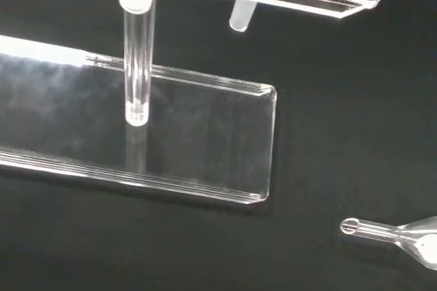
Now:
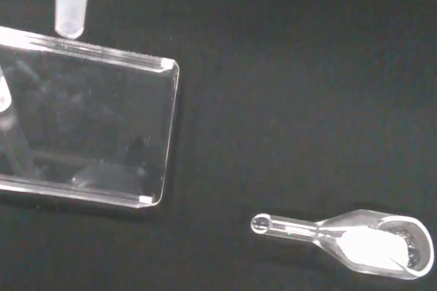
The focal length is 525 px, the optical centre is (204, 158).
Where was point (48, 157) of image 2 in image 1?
[175, 162]
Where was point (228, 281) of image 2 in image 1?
[322, 270]
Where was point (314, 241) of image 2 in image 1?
[395, 242]
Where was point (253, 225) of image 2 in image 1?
[343, 227]
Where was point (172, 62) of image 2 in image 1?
[270, 87]
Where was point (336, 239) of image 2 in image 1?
[416, 241]
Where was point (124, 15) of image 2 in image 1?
[232, 51]
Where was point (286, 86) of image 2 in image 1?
[367, 112]
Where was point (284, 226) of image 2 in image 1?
[371, 229]
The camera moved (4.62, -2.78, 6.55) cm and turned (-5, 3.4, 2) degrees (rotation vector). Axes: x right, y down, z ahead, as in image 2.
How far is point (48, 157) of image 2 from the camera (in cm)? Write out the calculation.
In image 1: (175, 162)
Lens distortion: small
Without the rotation = (175, 162) rotated by (5, -3.4, -2) degrees = (143, 118)
Shift in x = 143 - 48 = 95 px
Pixels from centre = 143 - 204 = -61 px
Depth = (focal length * move right - pixels from centre * move ahead) / shift = (525 * 4.62 - (-61) * 6.55) / 95 = (2425.5 - (-399.55)) / 95 = 2825.05 / 95 = 29.7 cm
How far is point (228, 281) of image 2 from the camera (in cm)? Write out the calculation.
In image 1: (322, 270)
Lens distortion: small
Without the rotation = (322, 270) rotated by (5, -3.4, -2) degrees = (291, 218)
Shift in x = 291 - 228 = 63 px
Pixels from centre = 291 - 204 = 87 px
Depth = (focal length * move right - pixels from centre * move ahead) / shift = (525 * 4.62 - 87 * 6.55) / 63 = (2425.5 - 569.85) / 63 = 1855.65 / 63 = 29.5 cm
